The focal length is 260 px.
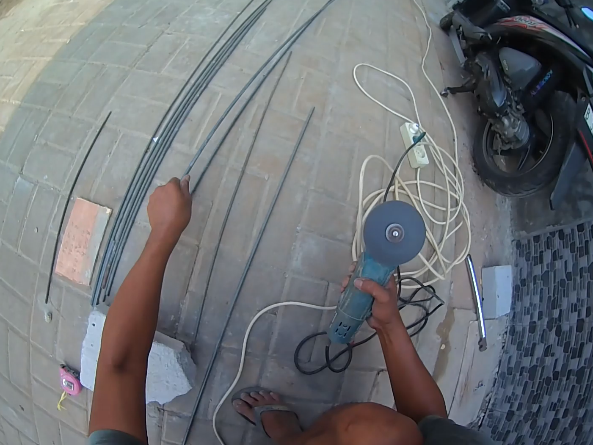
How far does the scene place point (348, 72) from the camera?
0.829 meters

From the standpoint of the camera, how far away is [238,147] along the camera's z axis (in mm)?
651

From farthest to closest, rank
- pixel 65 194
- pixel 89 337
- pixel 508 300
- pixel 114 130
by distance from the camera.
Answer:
pixel 508 300 → pixel 114 130 → pixel 65 194 → pixel 89 337

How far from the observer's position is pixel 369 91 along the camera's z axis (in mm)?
854

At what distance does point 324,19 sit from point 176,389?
4.572ft

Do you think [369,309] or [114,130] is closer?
[369,309]

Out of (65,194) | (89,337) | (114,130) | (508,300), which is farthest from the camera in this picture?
(508,300)

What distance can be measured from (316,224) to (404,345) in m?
0.368

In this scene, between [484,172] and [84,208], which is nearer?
[84,208]

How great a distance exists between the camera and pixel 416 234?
0.374 meters

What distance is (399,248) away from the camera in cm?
38.4

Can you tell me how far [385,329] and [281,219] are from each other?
0.355 meters

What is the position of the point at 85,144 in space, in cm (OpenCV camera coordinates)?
(-58.3, -21.7, 52.2)

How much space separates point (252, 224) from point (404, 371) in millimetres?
459

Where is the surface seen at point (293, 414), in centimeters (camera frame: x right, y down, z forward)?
(-0.6, 47.2, 51.6)

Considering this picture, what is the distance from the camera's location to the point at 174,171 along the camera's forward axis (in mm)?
585

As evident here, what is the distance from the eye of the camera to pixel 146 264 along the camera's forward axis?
344mm

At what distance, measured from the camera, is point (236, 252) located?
58.7 cm

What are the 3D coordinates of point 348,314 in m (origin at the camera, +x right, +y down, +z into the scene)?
(0.092, 0.161, 0.432)

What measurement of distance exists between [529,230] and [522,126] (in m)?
0.538

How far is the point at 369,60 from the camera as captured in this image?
0.887 m

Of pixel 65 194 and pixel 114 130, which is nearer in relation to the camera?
pixel 65 194

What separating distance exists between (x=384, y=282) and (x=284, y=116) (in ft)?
1.768
